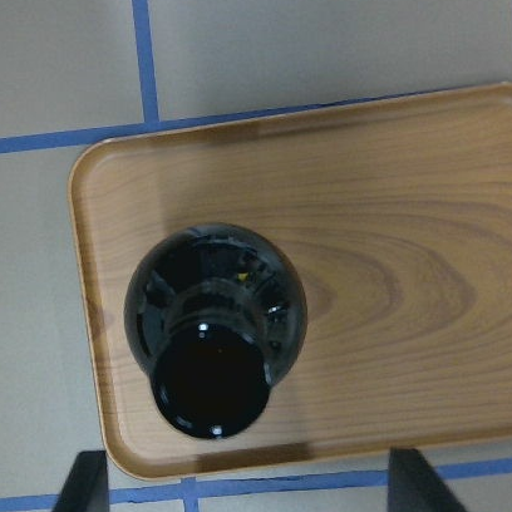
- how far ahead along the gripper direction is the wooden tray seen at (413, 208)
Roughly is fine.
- 22 centimeters
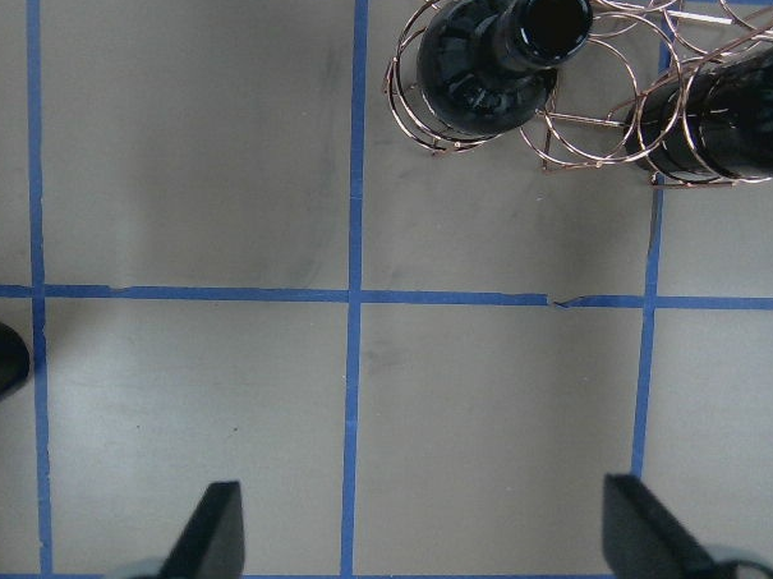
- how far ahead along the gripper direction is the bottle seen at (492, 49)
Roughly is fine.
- 10 centimeters
